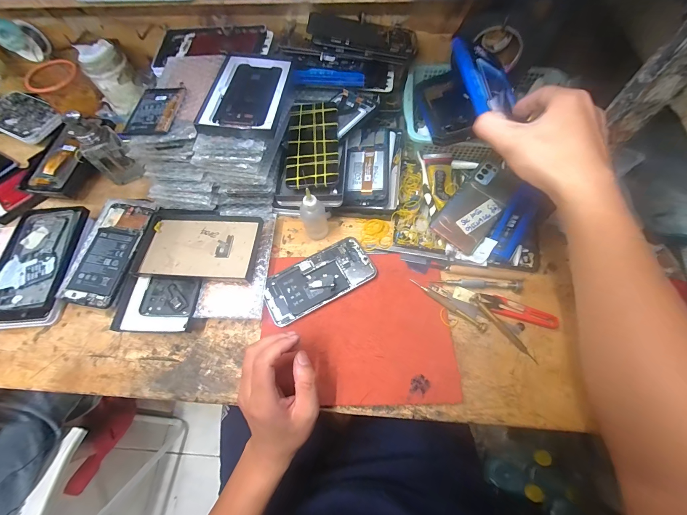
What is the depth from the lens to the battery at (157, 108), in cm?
39.1
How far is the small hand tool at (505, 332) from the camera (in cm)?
38.8
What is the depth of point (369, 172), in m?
0.478
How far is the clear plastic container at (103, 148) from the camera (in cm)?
50.1
